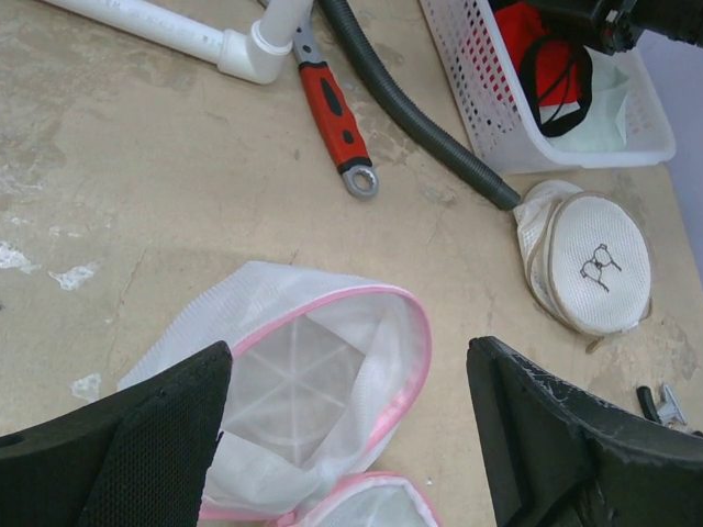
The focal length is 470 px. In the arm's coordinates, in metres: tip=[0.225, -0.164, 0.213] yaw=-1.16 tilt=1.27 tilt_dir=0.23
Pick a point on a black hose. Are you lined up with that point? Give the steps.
Black hose: at (414, 123)
Spot straight below the gripper: (217, 407)
Gap right in the image ≈ 0.149 m
Gap up in the image ≈ 0.274 m
Image right, in the arm's axes = (cos(yaw), sin(yaw)) = (cos(-1.16), sin(-1.16)) = (0.399, -0.917)
Image up, in the arm's axes = (-sin(yaw), cos(yaw)) = (0.917, 0.399)
Move = gap right * image right + gap up * image up = 0.149 * (0.399, -0.917) + 0.274 * (0.917, 0.399) = (0.311, -0.027) m
Goal = tip + move = (0.225, -0.164) + (0.311, -0.027) = (0.536, -0.191) m
Length of the move = sqrt(0.311^2 + (-0.027)^2) = 0.312 m
Lined up (within 0.02 m)? 0.312 >= 0.02, so no
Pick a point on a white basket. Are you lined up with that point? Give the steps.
White basket: at (512, 147)
Spot straight below the gripper: (217, 407)
Gap right in the image ≈ 0.231 m
Gap up in the image ≈ 0.247 m
Image right, in the arm's axes = (cos(yaw), sin(yaw)) = (cos(-1.16), sin(-1.16)) = (0.399, -0.917)
Image up, in the arm's axes = (-sin(yaw), cos(yaw)) = (0.917, 0.399)
Move = gap right * image right + gap up * image up = 0.231 * (0.399, -0.917) + 0.247 * (0.917, 0.399) = (0.319, -0.113) m
Goal = tip + move = (0.225, -0.164) + (0.319, -0.113) = (0.544, -0.277) m
Length of the move = sqrt(0.319^2 + (-0.113)^2) = 0.338 m
Lined up (within 0.02 m)? 0.338 >= 0.02, so no
